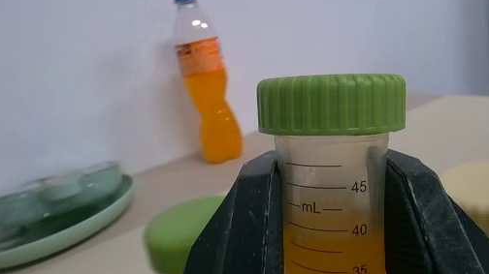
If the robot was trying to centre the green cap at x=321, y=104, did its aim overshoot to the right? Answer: no
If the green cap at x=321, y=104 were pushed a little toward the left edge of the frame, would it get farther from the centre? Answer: no
